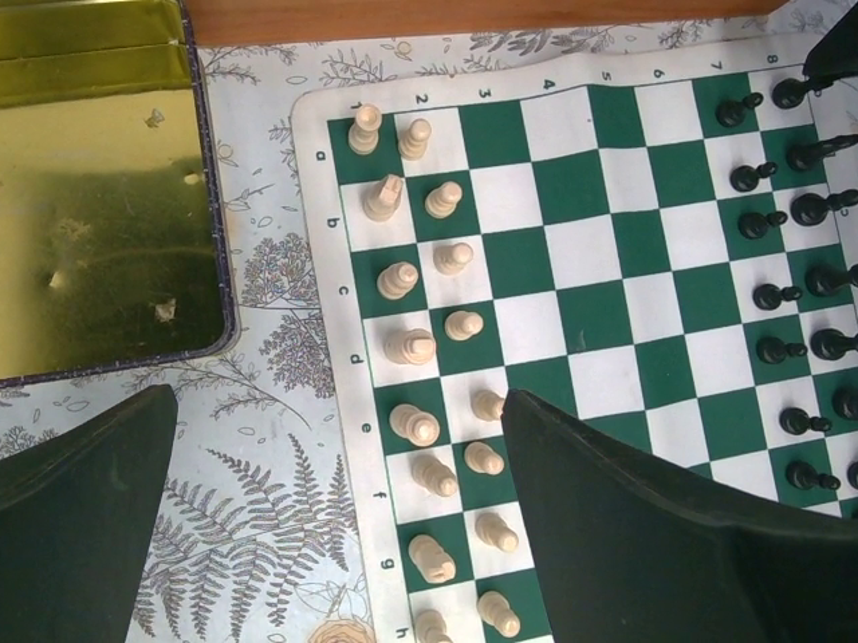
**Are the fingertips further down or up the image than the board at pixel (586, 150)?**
Down.

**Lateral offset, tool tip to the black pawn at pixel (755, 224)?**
Right: 0.237 m.

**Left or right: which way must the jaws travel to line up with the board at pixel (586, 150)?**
Right.

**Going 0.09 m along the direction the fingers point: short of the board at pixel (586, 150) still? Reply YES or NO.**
YES.

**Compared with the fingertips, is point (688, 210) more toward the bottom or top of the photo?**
Top.

